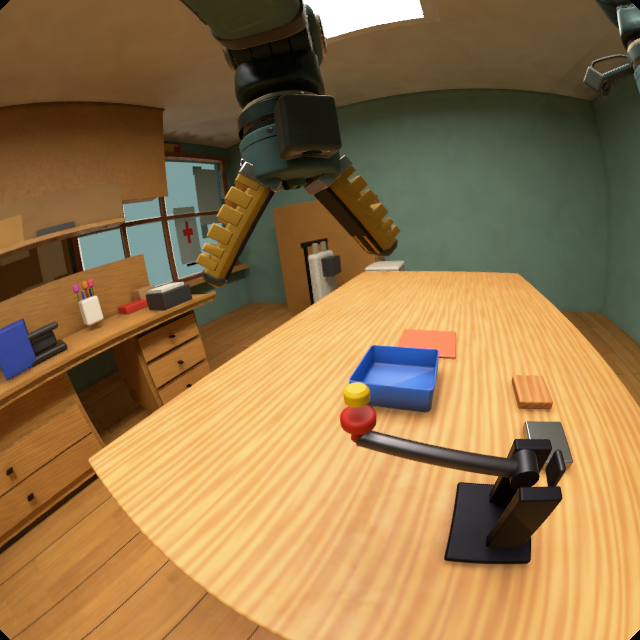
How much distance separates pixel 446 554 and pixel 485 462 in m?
0.118

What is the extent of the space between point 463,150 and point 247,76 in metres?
3.396

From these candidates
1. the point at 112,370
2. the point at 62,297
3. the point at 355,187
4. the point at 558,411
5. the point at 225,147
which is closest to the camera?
the point at 355,187

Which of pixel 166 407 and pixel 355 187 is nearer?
pixel 355 187

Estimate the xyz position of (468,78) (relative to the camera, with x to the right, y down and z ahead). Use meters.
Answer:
(1.651, -2.684, 1.780)

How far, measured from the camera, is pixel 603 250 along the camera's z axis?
1898 millimetres

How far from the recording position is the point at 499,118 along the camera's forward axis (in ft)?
6.595

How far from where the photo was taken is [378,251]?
0.198 m

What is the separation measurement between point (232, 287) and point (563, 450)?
4.460m

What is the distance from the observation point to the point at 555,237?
2.221 m

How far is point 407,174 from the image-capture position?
110.93 inches

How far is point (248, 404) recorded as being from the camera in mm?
506

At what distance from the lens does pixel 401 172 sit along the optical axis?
2839 mm

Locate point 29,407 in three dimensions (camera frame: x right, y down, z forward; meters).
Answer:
(-1.469, 0.443, 0.723)

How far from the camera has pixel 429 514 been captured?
237 millimetres

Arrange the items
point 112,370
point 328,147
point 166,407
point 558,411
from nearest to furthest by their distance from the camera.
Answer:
point 328,147 < point 558,411 < point 166,407 < point 112,370

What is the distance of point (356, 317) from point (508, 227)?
284.0 cm

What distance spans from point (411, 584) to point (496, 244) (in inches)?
133.62

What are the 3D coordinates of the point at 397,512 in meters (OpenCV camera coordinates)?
(0.091, 0.227, 0.251)

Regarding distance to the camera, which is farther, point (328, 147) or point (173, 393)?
point (173, 393)

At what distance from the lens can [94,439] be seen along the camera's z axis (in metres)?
1.037

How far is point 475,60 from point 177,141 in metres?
3.862

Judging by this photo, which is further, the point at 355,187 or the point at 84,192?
the point at 84,192
